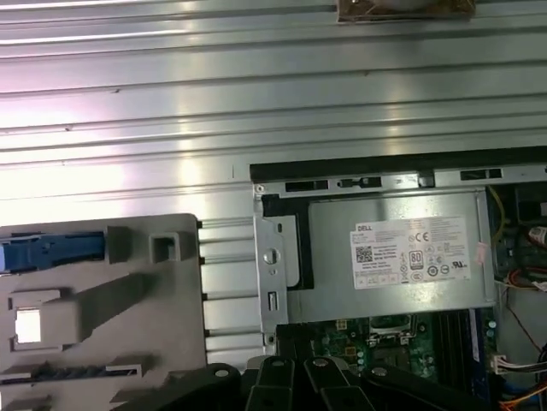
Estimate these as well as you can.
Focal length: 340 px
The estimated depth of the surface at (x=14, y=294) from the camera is 34.8 centimeters.
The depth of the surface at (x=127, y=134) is 37.6 centimeters.
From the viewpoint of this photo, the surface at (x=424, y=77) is 38.8 centimeters away.
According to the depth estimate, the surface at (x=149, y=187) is 37.4 centimeters from the camera.
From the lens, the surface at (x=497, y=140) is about 38.7 centimeters away.
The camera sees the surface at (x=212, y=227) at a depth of 37.3 centimeters.
